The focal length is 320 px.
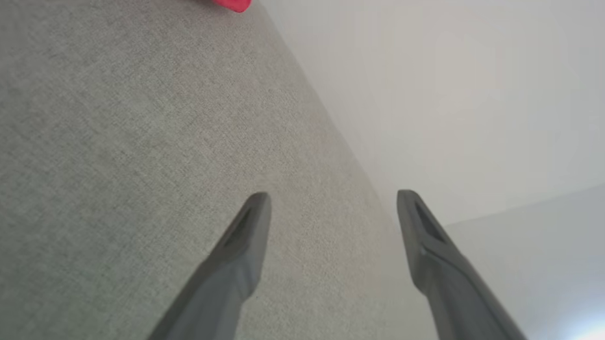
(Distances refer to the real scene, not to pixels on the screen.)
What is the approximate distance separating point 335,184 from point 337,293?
0.11 meters

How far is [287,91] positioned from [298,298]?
0.18m

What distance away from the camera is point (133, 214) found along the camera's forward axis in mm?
158

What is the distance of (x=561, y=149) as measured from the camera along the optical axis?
0.58 meters

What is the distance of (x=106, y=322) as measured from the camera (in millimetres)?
140

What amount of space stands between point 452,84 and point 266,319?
0.52 meters

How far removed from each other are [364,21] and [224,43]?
1.136 ft

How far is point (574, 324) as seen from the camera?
968 mm

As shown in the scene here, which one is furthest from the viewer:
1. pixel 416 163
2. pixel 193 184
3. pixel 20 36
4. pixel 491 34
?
pixel 416 163

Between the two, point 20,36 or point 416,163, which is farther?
point 416,163

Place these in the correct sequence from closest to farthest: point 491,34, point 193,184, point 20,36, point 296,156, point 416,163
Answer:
point 20,36
point 193,184
point 296,156
point 491,34
point 416,163

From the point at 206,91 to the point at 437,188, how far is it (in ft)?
2.13

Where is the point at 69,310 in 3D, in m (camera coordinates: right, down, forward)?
(-0.088, 0.053, 0.132)

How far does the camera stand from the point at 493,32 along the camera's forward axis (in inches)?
18.58

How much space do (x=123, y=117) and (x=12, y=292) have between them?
0.08 m

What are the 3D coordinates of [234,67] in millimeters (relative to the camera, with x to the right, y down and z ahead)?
(-53, -80, 251)

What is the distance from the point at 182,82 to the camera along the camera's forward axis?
203 millimetres

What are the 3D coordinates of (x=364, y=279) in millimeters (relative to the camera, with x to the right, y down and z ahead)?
(60, 105, 311)

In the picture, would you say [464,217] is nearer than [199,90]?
No

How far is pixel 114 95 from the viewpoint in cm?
16.6

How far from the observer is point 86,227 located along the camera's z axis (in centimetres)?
14.2

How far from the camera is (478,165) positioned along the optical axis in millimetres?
660
